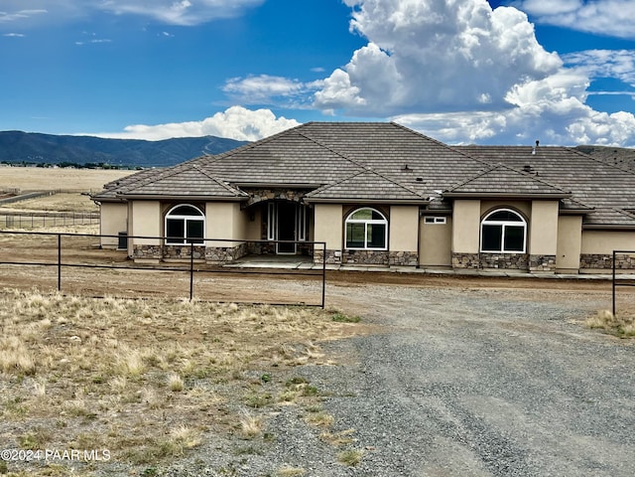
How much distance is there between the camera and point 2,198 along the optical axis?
7738 cm

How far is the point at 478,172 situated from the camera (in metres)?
26.6

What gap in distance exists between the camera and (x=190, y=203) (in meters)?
24.9

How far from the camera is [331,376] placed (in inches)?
376

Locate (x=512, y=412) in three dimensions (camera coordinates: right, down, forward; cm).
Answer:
(256, 229, 783)

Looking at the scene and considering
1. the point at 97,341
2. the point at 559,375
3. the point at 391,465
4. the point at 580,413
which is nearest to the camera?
the point at 391,465

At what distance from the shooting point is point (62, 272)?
70.2 feet

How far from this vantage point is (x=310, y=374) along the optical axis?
9656 mm

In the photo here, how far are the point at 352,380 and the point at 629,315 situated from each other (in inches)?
368

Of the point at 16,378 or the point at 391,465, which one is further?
the point at 16,378

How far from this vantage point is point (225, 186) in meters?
24.9

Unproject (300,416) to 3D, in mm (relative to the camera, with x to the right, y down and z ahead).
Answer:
(-223, 2283, 7648)

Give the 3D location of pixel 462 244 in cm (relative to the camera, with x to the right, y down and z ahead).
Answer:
(584, 26, 2398)

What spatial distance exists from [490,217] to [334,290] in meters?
8.42

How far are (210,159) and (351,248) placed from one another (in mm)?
8815

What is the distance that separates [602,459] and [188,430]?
4.59m

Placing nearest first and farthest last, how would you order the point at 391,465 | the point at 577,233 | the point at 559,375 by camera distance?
the point at 391,465
the point at 559,375
the point at 577,233

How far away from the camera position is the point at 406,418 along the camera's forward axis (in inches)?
298

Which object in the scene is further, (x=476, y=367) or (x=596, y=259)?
(x=596, y=259)

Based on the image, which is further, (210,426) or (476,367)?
(476,367)

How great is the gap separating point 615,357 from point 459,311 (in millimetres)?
5123

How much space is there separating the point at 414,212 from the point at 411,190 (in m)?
0.93

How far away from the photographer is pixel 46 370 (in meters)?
9.41
